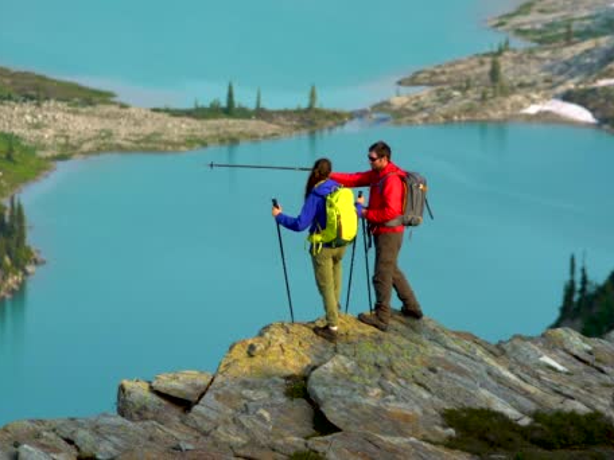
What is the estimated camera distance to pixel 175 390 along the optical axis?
30303 mm

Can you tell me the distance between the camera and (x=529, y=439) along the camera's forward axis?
99.1 feet

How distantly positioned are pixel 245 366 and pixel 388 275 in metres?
4.65

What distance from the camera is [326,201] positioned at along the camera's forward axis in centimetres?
3112

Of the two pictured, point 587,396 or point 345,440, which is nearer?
point 345,440

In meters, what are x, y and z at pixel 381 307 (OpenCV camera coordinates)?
(2.02, 2.09, 33.05)

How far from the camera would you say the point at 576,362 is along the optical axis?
124ft

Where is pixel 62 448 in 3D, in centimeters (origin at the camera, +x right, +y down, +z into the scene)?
(-539, 483, 2699)

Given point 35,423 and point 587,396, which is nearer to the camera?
point 35,423

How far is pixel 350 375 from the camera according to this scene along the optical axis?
3068 cm

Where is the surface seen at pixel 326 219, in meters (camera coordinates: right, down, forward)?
(0.50, -0.26, 31.42)

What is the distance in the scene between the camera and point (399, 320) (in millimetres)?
34640

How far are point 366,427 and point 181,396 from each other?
15.4ft

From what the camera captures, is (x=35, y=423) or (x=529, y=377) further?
(x=529, y=377)

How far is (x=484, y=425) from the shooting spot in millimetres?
30050

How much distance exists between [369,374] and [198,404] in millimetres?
4502

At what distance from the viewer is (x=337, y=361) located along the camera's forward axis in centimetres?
3112

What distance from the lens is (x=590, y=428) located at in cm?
3106

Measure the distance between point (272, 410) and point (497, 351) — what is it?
9.39m

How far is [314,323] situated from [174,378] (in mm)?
4649

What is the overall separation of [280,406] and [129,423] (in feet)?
12.4
